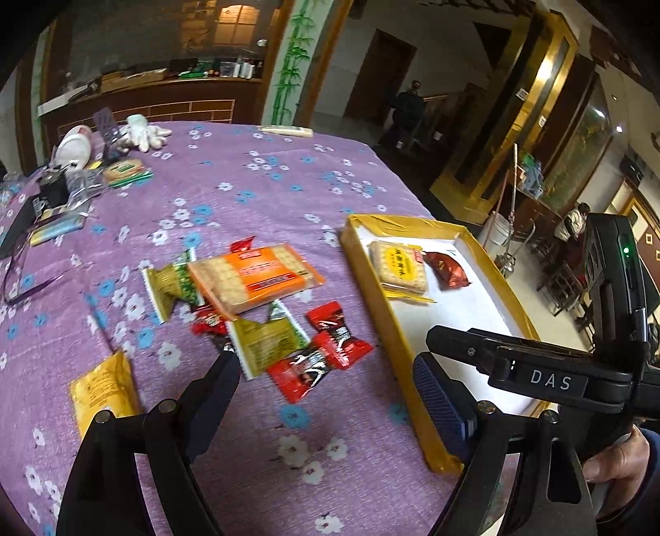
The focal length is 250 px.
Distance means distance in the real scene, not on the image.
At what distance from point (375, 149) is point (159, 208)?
3.369m

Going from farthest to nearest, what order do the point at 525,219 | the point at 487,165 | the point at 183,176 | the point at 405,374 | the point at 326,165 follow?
the point at 525,219, the point at 487,165, the point at 326,165, the point at 183,176, the point at 405,374

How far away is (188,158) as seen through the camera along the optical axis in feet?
1.252

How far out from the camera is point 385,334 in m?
0.242

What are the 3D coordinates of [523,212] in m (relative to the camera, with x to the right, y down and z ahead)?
(2.088, -0.762, 2.003)

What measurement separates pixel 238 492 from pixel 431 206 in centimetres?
245.4

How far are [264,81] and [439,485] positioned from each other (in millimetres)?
1363

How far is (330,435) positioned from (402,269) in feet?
0.681

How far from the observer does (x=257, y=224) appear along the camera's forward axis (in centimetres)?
31.4

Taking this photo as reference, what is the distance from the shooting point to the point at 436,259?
33.8cm

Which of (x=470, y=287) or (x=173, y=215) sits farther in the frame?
(x=470, y=287)

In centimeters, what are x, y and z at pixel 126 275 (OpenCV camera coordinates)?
(-20.9, -0.9, 20.6)

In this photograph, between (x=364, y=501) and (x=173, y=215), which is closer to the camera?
(x=364, y=501)

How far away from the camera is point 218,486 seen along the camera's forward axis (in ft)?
0.414

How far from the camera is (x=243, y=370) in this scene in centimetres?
19.4

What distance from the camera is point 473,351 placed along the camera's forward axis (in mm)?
125

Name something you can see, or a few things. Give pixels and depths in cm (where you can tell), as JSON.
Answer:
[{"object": "yellow cracker pack", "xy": [398, 264], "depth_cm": 30.8}, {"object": "orange cracker pack", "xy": [256, 276], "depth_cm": 22.1}, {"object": "dark red packet", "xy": [448, 270], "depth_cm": 31.9}, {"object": "white glove", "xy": [144, 132], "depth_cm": 35.7}, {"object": "white bottle", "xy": [74, 146]}, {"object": "green packet", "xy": [126, 171], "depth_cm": 29.3}]

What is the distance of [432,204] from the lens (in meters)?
2.143
